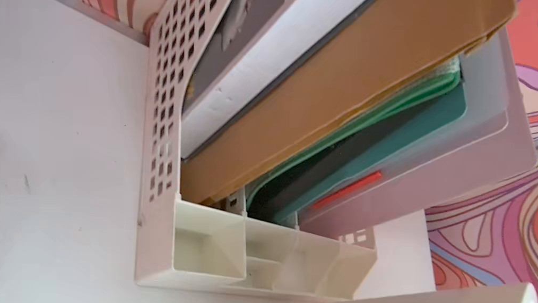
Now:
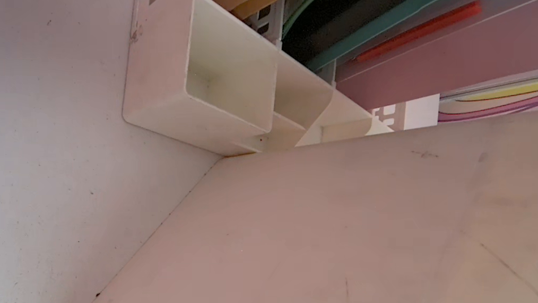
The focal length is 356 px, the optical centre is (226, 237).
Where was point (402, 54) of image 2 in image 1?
[343, 203]
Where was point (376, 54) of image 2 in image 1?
[324, 204]
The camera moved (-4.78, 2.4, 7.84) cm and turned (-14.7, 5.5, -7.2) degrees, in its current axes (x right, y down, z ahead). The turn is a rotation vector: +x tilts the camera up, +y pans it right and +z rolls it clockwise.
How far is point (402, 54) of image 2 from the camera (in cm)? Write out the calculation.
Same point in image 1: (343, 203)
Lens distortion: small, but non-square pixels can throw off triangulation
Estimated depth: about 29.6 cm
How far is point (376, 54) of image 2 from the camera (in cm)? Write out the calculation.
Same point in image 1: (324, 204)
Lens distortion: small, but non-square pixels can throw off triangulation
Estimated depth: about 30.6 cm
